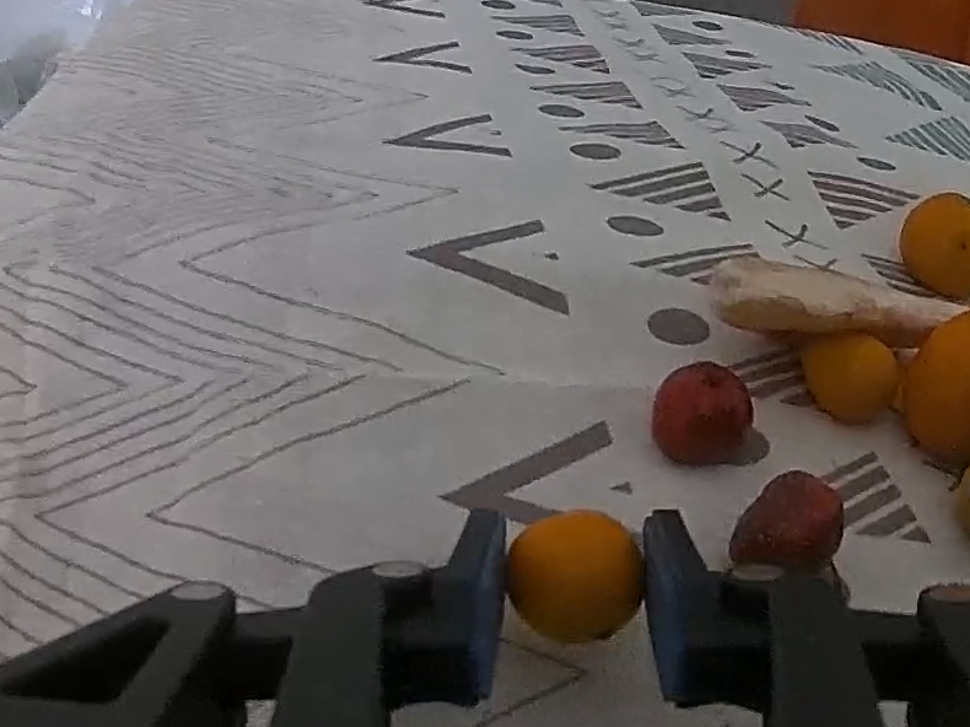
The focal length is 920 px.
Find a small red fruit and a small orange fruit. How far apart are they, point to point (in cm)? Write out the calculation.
Small red fruit: pixel (700, 418), depth ≈ 20.8 cm
Small orange fruit: pixel (953, 241), depth ≈ 29.3 cm
Gap in the image plane ≈ 11.1 cm
Depth gap = 29.3 - 20.8 = 8.5 cm
Total distance = √(gap in the image plane² + depth gap²) = √(11.1² + 8.5²) = 14.0 cm
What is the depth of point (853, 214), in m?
0.340
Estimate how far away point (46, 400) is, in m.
0.185
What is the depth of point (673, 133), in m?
0.361
